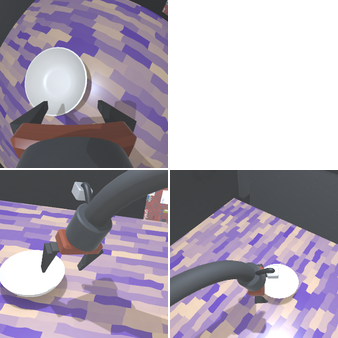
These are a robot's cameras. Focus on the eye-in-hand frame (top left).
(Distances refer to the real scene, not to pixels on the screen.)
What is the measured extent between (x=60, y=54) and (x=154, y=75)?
23.5 cm

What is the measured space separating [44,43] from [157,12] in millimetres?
1728

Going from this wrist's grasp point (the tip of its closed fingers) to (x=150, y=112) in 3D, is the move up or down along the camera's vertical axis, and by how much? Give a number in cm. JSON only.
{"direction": "down", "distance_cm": 3.2}

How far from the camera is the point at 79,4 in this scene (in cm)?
26.8

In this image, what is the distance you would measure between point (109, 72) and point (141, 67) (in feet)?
0.273

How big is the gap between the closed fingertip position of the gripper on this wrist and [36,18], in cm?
34.3

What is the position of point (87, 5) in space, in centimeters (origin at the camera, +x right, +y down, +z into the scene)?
(1.7, -25.5, 26.2)

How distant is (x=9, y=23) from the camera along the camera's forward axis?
0.399m

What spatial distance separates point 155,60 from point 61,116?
0.275 meters

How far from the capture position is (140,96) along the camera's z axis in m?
0.209

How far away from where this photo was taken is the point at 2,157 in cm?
25.8

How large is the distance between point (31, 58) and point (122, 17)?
297 mm

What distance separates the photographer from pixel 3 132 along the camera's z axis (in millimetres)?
266

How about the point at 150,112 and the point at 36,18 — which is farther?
the point at 36,18

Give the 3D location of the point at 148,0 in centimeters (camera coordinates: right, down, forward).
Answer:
(108.3, -132.5, 101.7)

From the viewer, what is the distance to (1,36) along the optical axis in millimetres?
400

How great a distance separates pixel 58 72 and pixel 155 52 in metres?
0.258

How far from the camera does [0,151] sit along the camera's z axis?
263mm

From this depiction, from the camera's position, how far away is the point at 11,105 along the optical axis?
0.269m

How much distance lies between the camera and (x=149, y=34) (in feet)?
0.718

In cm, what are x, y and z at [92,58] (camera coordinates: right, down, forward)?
(2.2, -6.1, 23.9)
